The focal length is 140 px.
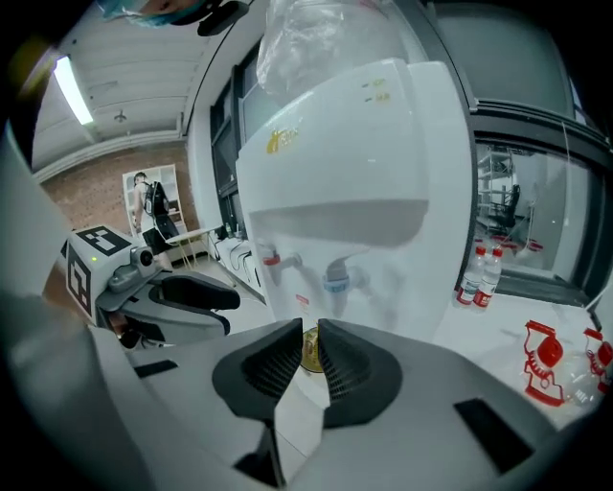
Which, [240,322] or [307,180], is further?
[240,322]

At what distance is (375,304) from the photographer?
0.511 ft

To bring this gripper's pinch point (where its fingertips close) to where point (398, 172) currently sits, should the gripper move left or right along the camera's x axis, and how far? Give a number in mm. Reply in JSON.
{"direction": "right", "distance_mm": 66}

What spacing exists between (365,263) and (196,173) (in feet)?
9.553

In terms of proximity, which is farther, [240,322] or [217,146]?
[217,146]

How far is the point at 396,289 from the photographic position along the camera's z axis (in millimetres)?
130

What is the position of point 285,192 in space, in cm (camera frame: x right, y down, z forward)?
(-2.5, -6.3, 15.8)

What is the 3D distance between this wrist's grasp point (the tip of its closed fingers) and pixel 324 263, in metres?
0.104

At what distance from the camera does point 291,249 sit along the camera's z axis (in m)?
0.246

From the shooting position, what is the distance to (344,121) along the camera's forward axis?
0.291ft

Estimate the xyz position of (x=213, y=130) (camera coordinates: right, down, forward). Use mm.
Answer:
(-1639, -2030, 1834)

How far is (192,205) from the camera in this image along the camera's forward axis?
2.739 m

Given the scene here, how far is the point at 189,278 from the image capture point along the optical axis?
0.161m

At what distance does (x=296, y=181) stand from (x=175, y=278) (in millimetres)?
194

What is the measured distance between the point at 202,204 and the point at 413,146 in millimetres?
2787

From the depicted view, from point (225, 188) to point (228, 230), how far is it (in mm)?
677

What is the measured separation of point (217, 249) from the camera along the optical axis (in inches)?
76.72

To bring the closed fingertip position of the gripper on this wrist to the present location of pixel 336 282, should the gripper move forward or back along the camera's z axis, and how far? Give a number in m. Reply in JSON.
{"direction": "forward", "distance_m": 0.028}

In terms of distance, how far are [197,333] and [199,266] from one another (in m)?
2.970

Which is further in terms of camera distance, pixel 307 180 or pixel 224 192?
pixel 224 192

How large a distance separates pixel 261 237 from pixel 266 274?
0.268 feet

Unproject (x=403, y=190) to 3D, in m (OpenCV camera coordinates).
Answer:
(0.063, -0.038, 0.081)

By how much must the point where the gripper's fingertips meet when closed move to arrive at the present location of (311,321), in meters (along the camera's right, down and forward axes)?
(0.015, 0.096, 0.166)

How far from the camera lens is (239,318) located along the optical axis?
119.8cm

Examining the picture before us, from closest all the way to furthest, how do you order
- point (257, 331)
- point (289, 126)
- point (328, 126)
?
point (257, 331) < point (328, 126) < point (289, 126)

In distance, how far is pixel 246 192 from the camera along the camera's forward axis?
0.226m

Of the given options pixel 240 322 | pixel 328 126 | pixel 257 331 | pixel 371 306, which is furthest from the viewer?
pixel 240 322
